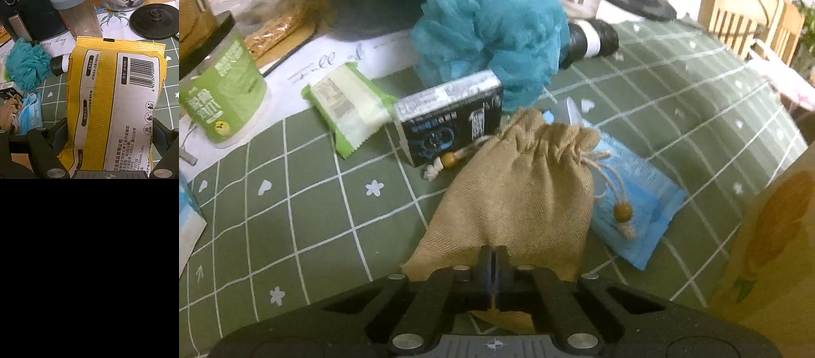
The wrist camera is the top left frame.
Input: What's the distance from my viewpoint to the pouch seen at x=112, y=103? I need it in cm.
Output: The pouch seen at x=112, y=103 sits about 12 centimetres away.
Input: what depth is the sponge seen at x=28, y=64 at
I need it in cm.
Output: 41 centimetres or so.
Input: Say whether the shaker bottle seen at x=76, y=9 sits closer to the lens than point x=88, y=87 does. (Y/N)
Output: N
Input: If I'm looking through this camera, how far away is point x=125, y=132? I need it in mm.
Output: Close to 112 millimetres.
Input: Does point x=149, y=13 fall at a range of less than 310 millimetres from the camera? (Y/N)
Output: N
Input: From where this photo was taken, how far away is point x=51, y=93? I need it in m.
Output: 0.44 metres, roughly.
